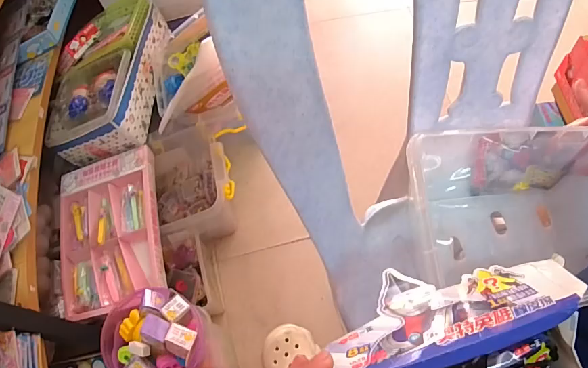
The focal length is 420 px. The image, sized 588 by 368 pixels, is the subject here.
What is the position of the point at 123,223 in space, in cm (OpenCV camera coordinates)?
(-32.6, 6.8, 73.5)

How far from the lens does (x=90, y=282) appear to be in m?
0.70

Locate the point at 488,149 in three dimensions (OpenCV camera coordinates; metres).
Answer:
(0.200, -0.038, 0.400)

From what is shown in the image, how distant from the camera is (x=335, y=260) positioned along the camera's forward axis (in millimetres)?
366

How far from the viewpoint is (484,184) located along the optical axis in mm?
411

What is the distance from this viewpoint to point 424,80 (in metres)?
0.34

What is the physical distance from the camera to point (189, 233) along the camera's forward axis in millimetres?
786

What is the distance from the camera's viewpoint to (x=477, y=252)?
15.77 inches

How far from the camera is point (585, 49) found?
48.4 centimetres

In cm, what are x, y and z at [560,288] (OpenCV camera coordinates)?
(16.4, 6.7, 21.7)

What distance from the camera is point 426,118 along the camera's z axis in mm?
378

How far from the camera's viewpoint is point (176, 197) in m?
0.88
